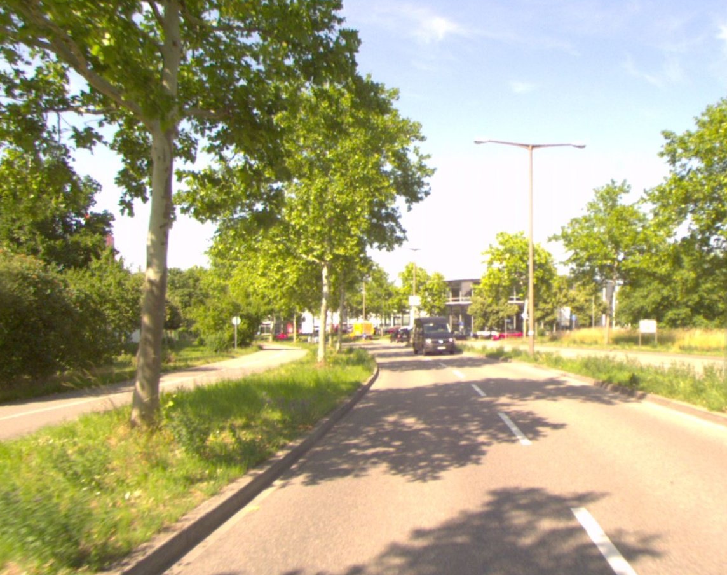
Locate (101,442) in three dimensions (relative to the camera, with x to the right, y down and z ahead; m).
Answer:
(-3.51, 2.19, 8.73)

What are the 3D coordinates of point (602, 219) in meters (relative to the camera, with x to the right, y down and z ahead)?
(15.31, -4.32, 34.63)

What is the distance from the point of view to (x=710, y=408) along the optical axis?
851 cm

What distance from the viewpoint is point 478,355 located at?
33599 mm

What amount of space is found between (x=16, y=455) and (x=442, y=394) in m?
9.42

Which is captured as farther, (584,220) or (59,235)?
(584,220)

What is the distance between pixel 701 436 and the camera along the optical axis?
24.9ft

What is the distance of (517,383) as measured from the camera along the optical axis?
16820 millimetres

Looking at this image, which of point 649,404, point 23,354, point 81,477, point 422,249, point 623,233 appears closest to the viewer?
point 81,477

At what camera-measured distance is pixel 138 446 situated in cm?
778

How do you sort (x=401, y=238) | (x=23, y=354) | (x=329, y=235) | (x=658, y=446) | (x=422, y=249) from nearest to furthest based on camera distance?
1. (x=658, y=446)
2. (x=23, y=354)
3. (x=329, y=235)
4. (x=401, y=238)
5. (x=422, y=249)

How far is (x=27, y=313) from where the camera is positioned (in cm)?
1629

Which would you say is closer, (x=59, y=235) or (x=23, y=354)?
(x=23, y=354)

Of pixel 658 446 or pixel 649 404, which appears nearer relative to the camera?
pixel 658 446

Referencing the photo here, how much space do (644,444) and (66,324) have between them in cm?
1707

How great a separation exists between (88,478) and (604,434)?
6769 millimetres

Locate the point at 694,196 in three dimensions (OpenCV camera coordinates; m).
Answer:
(13.92, -3.83, 22.28)

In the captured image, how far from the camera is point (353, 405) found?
13055 mm

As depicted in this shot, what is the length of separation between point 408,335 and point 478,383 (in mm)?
56660

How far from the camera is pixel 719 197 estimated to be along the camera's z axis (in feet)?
71.9

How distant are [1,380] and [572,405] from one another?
13.9 m

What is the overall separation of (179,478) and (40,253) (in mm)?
23011

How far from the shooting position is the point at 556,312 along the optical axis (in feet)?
213
